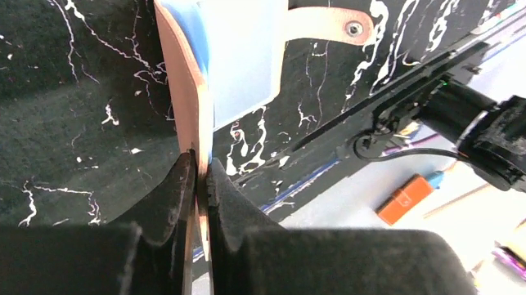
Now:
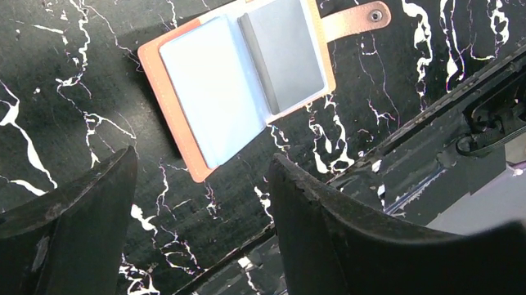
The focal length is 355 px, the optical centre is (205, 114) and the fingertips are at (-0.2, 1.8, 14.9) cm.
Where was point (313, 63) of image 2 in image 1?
[267, 73]
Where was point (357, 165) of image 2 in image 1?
[265, 164]
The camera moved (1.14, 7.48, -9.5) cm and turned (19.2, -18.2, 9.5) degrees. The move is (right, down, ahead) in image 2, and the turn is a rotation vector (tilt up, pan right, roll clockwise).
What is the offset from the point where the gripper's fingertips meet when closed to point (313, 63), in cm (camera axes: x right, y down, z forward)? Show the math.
In image 1: (267, 73)
Lens distortion: small
Without the rotation = (267, 73) rotated by (-19.2, 18.2, -9.5) degrees = (399, 175)
Parallax in y = 175 - 63 = 112 px
Pixels from centre = 175 - 114 = 61 px
Depth = (focal length * move down - pixels from centre * move ahead) / parallax = (355 * 7.48 - 61 * (-9.5)) / 112 = (2655.4 - (-579.5)) / 112 = 3234.9 / 112 = 28.9 cm
Right of the camera = (x - centre x) * depth / focal length = (313 - 205) * 28.9 / 355 = 8.8 cm
Down from the camera = (y - centre y) * depth / focal length = (63 - 114) * 28.9 / 355 = -4.2 cm
From the fingertips = (right, down, depth) - fingertips = (8.8, -4.2, 28.9) - (-0.2, 1.8, 14.9) = (9.0, -6.0, 14.0) cm
Between the fingers? no
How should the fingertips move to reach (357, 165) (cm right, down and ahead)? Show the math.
In image 1: (265, 164)
Lens distortion: small
Without the rotation = (265, 164) rotated by (-19.2, 18.2, -9.5) degrees = (430, 288)
Parallax in y = 288 - 165 = 123 px
Pixels from centre = 288 - 114 = 174 px
Depth = (focal length * move down - pixels from centre * move ahead) / parallax = (355 * 7.48 - 174 * (-9.5)) / 123 = (2655.4 - (-1653)) / 123 = 4308.4 / 123 = 35.0 cm
Right of the camera = (x - centre x) * depth / focal length = (357 - 205) * 35.0 / 355 = 15.0 cm
Down from the camera = (y - centre y) * depth / focal length = (165 - 114) * 35.0 / 355 = 5.0 cm
From the fingertips = (right, down, depth) - fingertips = (15.0, 5.0, 35.0) - (-0.2, 1.8, 14.9) = (15.2, 3.2, 20.1) cm
Between the fingers? no
